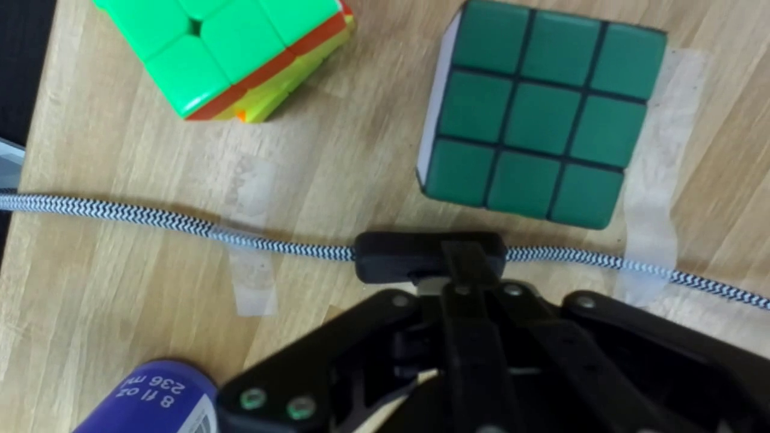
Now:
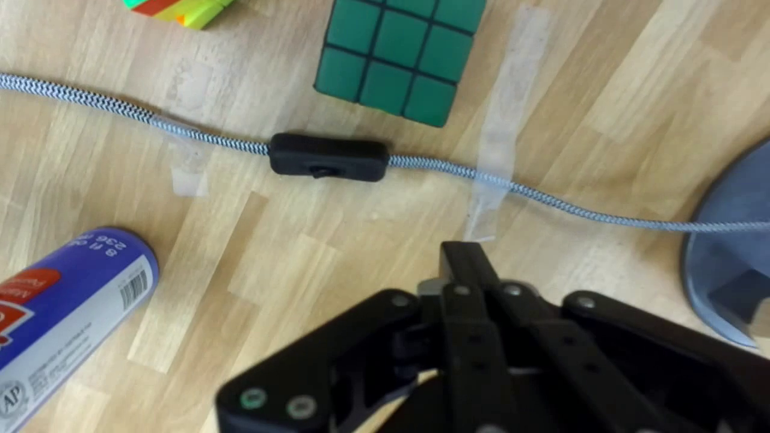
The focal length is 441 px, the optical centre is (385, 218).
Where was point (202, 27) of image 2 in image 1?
[264, 120]
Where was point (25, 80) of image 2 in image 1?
[67, 201]
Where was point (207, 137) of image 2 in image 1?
[276, 245]
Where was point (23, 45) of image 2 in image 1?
[64, 160]
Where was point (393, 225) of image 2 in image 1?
hidden
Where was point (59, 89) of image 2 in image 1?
[104, 207]
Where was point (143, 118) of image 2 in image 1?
[201, 231]
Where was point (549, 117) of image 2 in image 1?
[713, 184]
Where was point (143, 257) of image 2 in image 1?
[205, 397]
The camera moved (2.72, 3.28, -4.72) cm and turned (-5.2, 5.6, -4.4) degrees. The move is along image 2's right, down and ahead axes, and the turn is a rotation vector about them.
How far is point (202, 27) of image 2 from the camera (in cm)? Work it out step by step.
In image 1: (264, 120)
Lens distortion: small
Without the rotation = (264, 120) rotated by (5.2, -5.6, 4.4) degrees = (222, 62)
Shift in y = 62 − 27 = 35 px
Pixels from centre = 62 − 218 = -156 px
Depth = (focal length × move down − pixels from centre × move ahead) / shift = (441 × 3.28 − (-156) × (-4.72)) / 35 = (1446.48 − 736.32) / 35 = 710.16 / 35 = 20.3 cm
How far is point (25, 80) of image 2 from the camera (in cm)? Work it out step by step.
In image 1: (67, 201)
Lens distortion: small
Without the rotation = (67, 201) rotated by (5.2, -5.6, 4.4) degrees = (-4, 129)
Shift in y = 129 − 80 = 49 px
Pixels from centre = 129 − 218 = -89 px
Depth = (focal length × move down − pixels from centre × move ahead) / shift = (441 × 3.28 − (-89) × (-4.72)) / 49 = (1446.48 − 420.08) / 49 = 1026.4 / 49 = 20.9 cm
